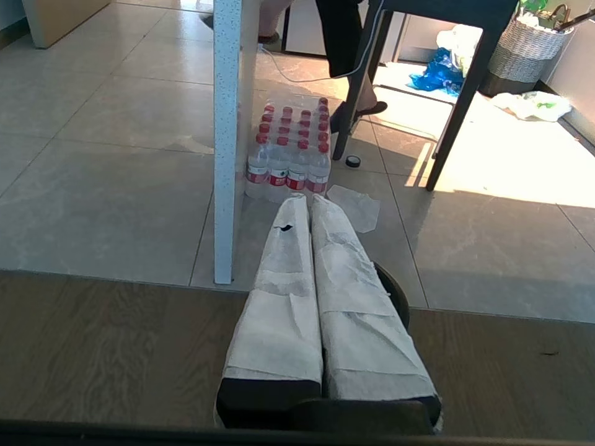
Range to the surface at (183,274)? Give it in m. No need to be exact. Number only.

1.02

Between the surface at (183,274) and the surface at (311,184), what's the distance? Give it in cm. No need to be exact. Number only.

47

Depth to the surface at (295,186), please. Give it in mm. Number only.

1238

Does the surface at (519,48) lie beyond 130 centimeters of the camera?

Yes.

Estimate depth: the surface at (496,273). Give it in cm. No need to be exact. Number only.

119

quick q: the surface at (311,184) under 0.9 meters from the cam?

No.

